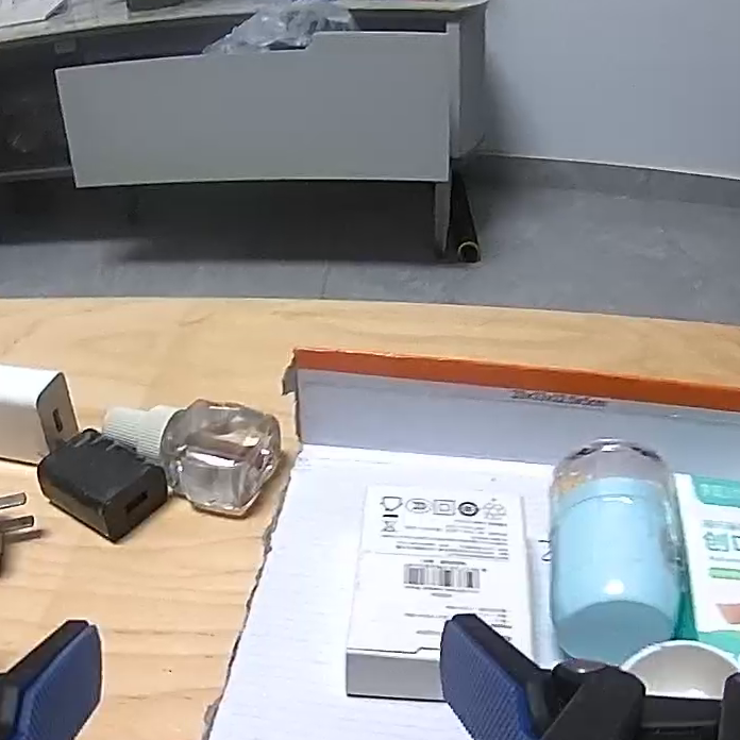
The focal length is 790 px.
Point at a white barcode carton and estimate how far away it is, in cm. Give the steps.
Pixel: (441, 553)
Endpoints: (355, 591), (528, 591)
Size in pixels = 528 - 355 = 173 px
True size ≈ 5.5 cm
Distance = focal length · true size / size in pixels = 790 · 5.5 / 173 = 25.1 cm
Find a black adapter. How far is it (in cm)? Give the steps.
Pixel: (99, 482)
Endpoints: (77, 520), (125, 446)
Size in pixels = √((125 - 77)² + (520 - 446)²) = 88 px
True size ≈ 3.6 cm
Distance = focal length · true size / size in pixels = 790 · 3.6 / 88 = 32.3 cm
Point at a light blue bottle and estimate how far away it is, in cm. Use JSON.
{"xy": [612, 491], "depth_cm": 24.2}
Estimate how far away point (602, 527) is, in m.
0.234
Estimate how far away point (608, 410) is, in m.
0.296
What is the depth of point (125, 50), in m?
1.161
